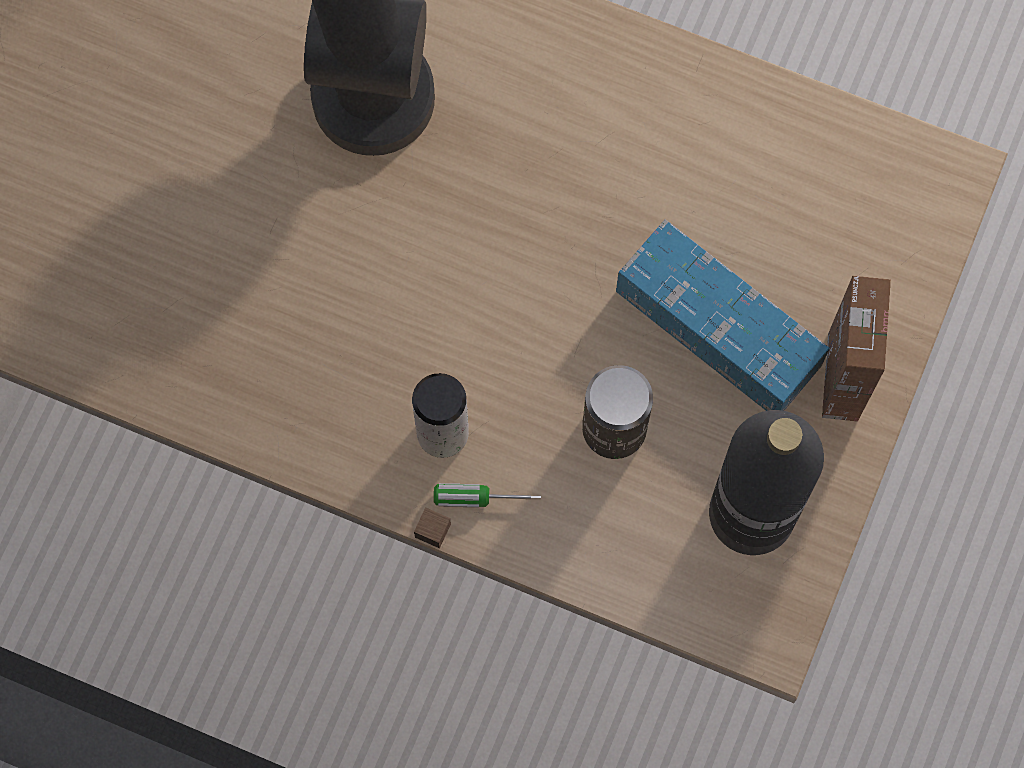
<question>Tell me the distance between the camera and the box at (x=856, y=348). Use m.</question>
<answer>2.34</answer>
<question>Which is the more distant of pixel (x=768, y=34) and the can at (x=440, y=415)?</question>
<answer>pixel (x=768, y=34)</answer>
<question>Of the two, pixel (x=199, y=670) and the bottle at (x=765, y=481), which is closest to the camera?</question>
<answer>bottle at (x=765, y=481)</answer>
